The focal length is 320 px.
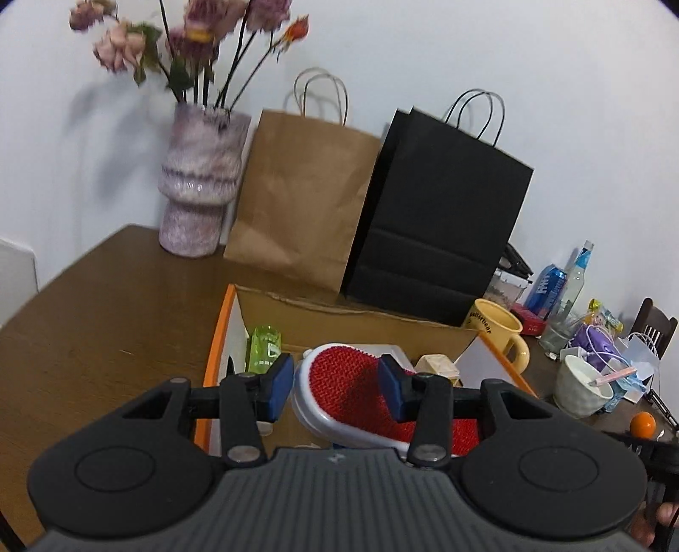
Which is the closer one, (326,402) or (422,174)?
(326,402)

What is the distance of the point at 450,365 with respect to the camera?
37.5 centimetres

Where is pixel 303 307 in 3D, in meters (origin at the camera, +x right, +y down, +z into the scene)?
(-0.038, 0.026, 0.341)

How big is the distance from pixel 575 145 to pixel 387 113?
1.567ft

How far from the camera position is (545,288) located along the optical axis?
0.670 meters

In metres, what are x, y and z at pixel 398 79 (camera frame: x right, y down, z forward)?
(0.107, -0.367, 0.479)

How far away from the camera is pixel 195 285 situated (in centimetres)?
42.1

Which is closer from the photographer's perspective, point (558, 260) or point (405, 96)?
point (405, 96)

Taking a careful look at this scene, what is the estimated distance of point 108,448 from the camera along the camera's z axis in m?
0.050

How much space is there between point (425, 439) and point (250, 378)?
0.211 ft

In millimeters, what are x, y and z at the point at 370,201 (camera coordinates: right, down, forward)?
(52, -132, 502)

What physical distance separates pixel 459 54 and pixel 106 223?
79.5 cm

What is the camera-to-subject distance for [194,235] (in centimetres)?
46.9

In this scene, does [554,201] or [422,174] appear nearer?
[422,174]

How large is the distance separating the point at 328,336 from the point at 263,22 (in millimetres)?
392

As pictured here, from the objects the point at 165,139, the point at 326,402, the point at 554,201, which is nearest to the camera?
the point at 326,402

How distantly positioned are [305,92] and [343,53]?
0.332 ft

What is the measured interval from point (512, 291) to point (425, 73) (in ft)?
1.489

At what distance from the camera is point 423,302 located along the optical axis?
0.547m

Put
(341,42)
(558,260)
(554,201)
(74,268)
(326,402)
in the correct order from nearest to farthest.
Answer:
1. (326,402)
2. (74,268)
3. (341,42)
4. (554,201)
5. (558,260)

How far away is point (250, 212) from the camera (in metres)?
0.515

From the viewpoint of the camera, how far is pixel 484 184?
470mm

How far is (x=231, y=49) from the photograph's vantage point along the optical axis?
0.422 m
